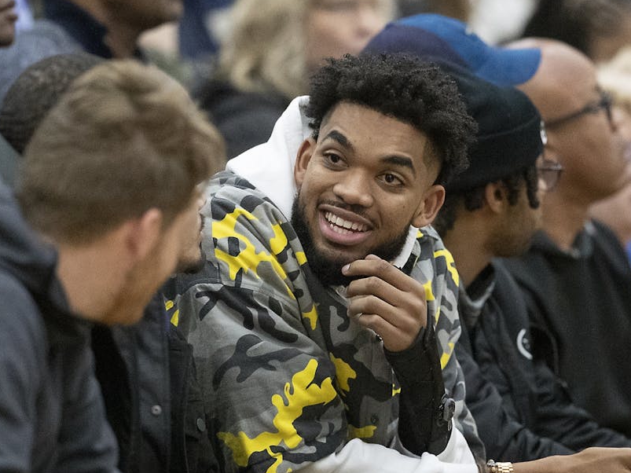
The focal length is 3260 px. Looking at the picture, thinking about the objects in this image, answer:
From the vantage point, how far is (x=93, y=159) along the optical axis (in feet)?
15.4

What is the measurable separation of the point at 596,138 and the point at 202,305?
2873 millimetres

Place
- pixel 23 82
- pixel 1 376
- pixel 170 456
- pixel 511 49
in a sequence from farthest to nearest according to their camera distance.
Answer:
pixel 511 49 > pixel 23 82 > pixel 170 456 > pixel 1 376

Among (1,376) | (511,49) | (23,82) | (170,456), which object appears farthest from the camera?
(511,49)

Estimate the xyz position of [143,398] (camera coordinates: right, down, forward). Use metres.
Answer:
(-0.31, 0.29, 5.86)

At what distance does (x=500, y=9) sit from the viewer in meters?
15.3

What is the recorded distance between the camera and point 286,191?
660cm

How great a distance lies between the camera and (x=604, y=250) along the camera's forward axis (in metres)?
9.48

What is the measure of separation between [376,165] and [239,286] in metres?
0.38

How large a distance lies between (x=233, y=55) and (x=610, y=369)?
2.88 meters

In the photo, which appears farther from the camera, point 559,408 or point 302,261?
point 559,408

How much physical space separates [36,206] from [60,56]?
261 centimetres

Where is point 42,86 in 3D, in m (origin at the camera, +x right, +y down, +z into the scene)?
(-0.59, -0.32, 7.08)

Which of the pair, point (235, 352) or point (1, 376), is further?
point (235, 352)

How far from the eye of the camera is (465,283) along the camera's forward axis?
7803 mm

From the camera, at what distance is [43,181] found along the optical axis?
4.72 m

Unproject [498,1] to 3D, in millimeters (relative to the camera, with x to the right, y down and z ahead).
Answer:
(864, -1106, 15401)

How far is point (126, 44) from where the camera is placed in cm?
1069

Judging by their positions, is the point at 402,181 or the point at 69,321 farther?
the point at 402,181

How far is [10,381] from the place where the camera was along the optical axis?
440cm

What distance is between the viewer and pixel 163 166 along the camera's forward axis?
477 cm

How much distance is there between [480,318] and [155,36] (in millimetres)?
5824

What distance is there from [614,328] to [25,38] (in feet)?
6.82
